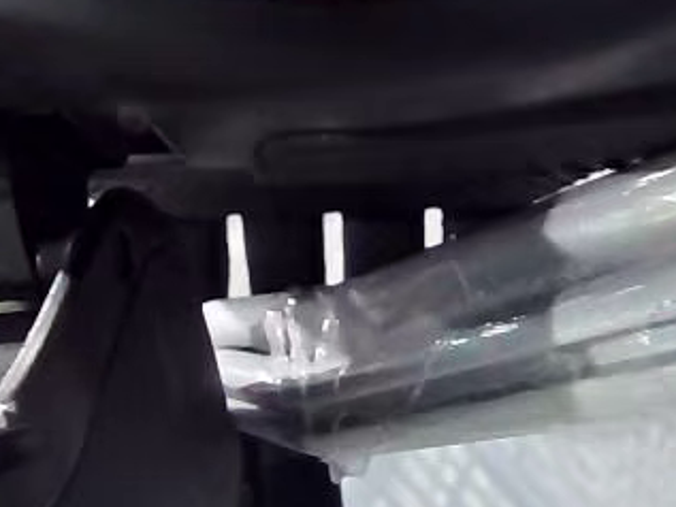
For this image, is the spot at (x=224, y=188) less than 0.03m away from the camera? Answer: No.
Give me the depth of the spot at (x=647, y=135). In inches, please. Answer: 2.5
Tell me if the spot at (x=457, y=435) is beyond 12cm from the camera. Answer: No.
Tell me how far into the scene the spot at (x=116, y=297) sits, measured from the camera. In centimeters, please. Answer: 6.0
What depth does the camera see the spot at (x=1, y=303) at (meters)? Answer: 0.058
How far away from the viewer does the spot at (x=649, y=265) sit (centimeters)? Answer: 6.9
